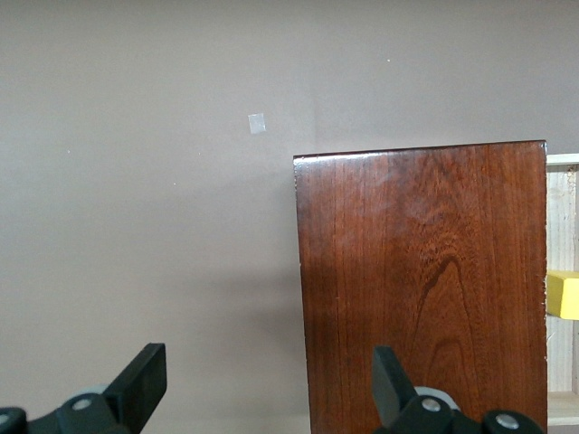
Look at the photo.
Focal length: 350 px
Could you estimate how far the yellow block is from the fingertips of the gripper?
Answer:
39.9cm
